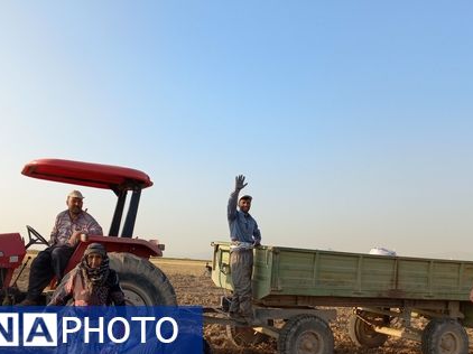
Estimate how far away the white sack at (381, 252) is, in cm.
674.8
